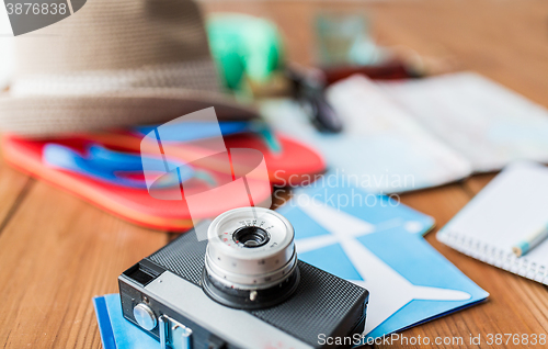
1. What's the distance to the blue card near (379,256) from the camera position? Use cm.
43.2
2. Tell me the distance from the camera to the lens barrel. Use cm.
33.6
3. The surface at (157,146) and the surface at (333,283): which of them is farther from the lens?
surface at (157,146)
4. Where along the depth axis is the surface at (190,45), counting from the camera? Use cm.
52.6
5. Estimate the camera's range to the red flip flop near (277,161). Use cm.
52.7
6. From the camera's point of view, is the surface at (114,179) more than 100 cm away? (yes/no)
no
